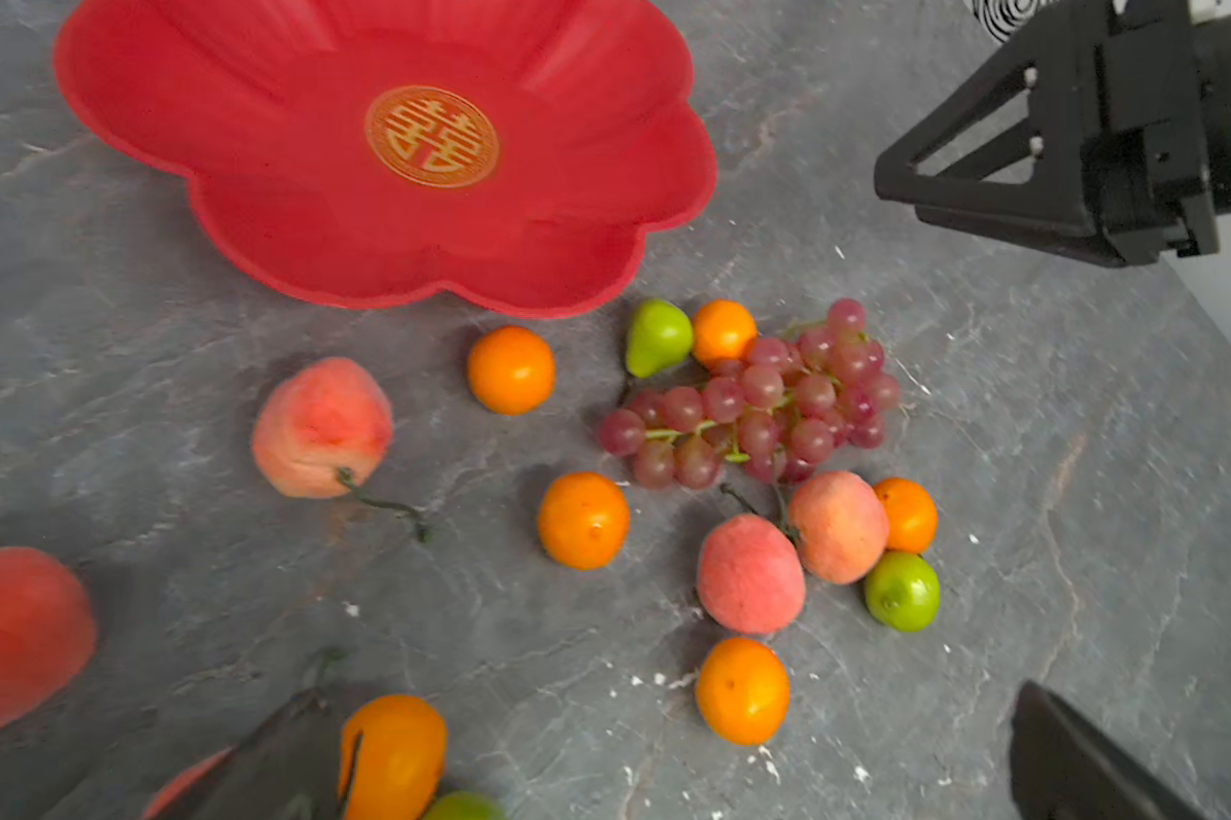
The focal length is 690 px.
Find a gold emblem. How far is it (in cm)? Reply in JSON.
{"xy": [433, 137], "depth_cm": 33.3}
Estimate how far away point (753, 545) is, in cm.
25.6
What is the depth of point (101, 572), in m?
0.208
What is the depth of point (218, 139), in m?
0.271
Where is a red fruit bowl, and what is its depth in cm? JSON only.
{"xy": [358, 42], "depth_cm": 34.3}
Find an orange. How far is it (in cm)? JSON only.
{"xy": [742, 677], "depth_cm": 23.8}
